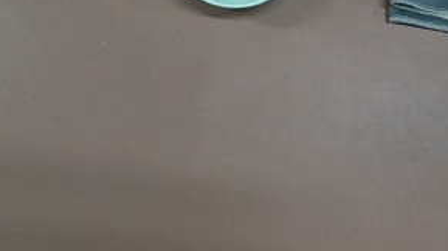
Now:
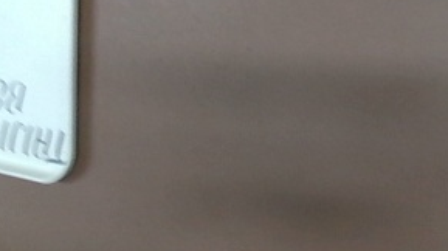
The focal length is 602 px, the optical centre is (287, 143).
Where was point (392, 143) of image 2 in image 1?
[134, 172]
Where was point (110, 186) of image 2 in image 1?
out of view
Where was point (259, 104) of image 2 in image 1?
[36, 139]
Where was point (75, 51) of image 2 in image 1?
out of view
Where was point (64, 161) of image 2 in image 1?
out of view
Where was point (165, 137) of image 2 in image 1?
out of view
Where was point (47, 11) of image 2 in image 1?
out of view
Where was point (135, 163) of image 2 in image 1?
out of view
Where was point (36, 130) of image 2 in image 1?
out of view
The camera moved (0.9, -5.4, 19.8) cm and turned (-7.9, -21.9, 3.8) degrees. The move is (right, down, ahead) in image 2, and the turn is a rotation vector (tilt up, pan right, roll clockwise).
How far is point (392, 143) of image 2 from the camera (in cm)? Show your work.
Match in image 1: (134, 172)
Lens distortion: small
Corrected for the turn = (134, 172) rotated by (7.9, 21.9, -3.8) degrees = (367, 90)
Parallax in y = 90 − 143 = -53 px
Pixels from centre = 90 − 143 = -53 px
Depth = (focal length × move down − pixels from centre × move ahead) ÷ parallax = (602 × (-5.4) − (-53) × 19.8) ÷ (-53) = (-3250.8 − (-1049.4)) ÷ (-53) = -2201.4 ÷ (-53) = 41.5 cm
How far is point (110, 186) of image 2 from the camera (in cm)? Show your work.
Match in image 1: out of view, so can't triangulate
Depth by eye ≈ 52.2 cm
